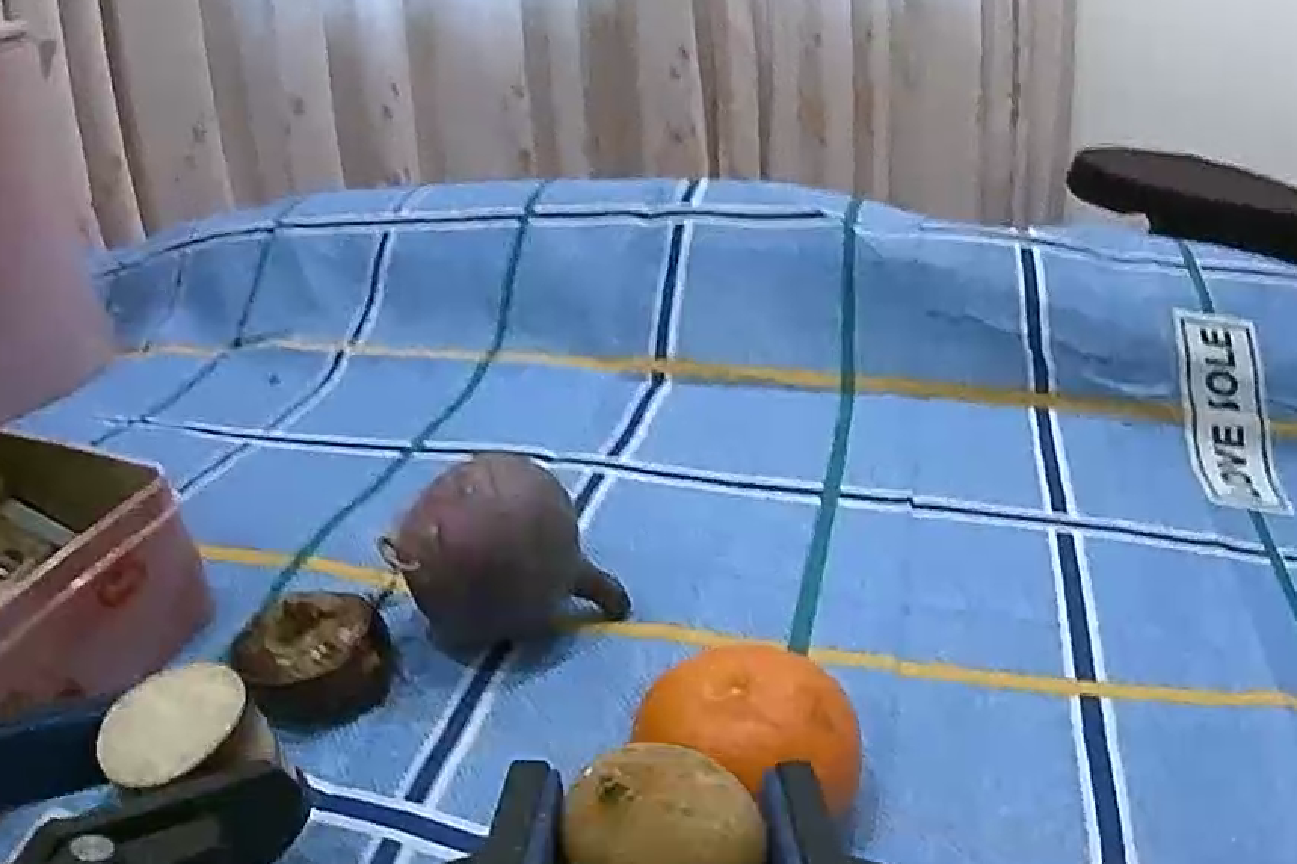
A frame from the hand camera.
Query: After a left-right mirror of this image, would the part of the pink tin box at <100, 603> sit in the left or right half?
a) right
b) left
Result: a) right
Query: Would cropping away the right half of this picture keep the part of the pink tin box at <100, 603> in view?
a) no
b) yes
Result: b) yes
